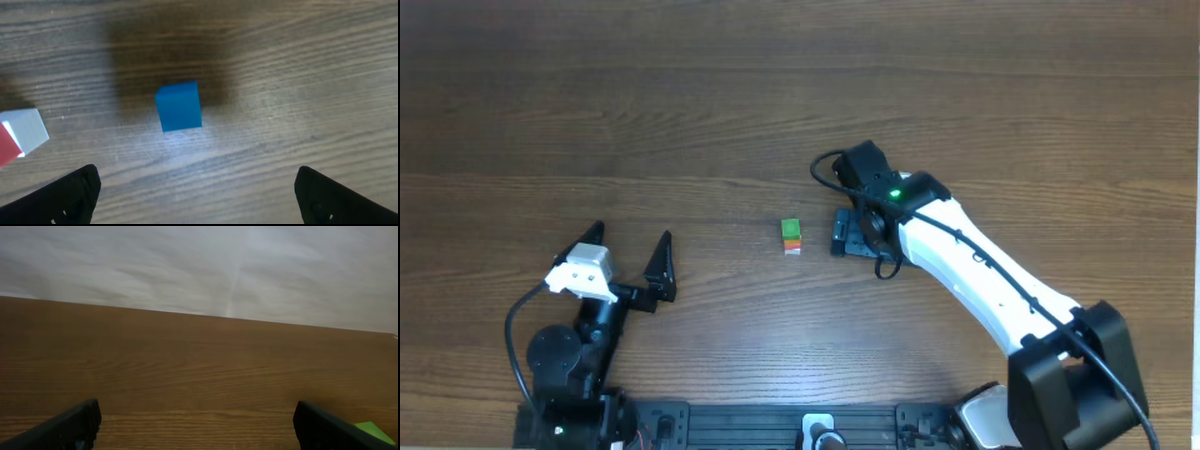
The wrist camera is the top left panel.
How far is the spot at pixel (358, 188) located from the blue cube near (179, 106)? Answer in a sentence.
My estimate is 7.3 in.

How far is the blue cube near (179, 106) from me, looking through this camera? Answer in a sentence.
It's about 4.9 in away.

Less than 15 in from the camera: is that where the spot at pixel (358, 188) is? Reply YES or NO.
YES

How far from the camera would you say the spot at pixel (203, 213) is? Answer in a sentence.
The spot at pixel (203, 213) sits about 7.5 in away.

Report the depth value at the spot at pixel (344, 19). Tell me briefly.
Depth: 5.3 in.

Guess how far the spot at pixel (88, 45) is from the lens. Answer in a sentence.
Its depth is about 5.4 in.

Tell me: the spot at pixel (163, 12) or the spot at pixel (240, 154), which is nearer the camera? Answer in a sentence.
The spot at pixel (163, 12) is closest.

